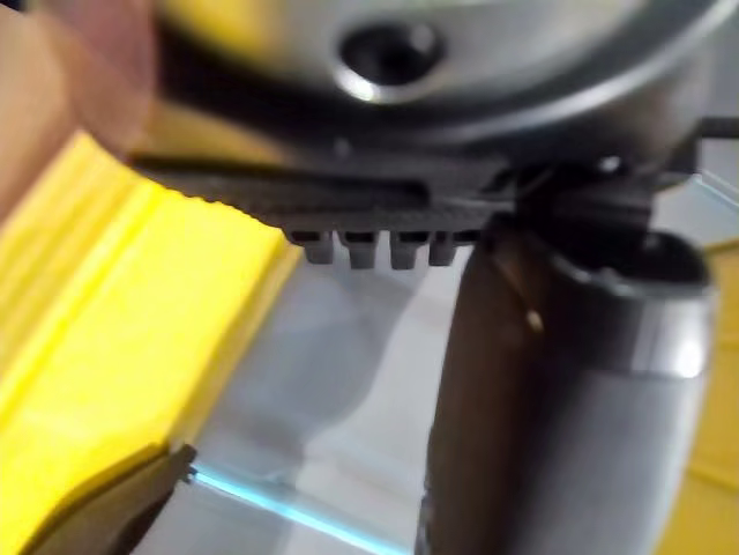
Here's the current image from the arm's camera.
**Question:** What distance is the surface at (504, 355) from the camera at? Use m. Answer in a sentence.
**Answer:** The estimated depth of the surface at (504, 355) from the camera is 0.053 m.

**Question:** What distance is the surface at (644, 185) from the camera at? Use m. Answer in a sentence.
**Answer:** The estimated depth of the surface at (644, 185) from the camera is 0.051 m.

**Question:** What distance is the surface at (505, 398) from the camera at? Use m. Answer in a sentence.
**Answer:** The estimated depth of the surface at (505, 398) from the camera is 0.052 m.

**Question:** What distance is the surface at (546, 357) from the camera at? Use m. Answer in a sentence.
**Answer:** The estimated depth of the surface at (546, 357) from the camera is 0.047 m.

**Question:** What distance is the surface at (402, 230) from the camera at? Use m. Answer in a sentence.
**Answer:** The estimated depth of the surface at (402, 230) from the camera is 0.081 m.

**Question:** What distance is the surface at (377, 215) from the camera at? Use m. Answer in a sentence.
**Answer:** The estimated depth of the surface at (377, 215) from the camera is 0.068 m.

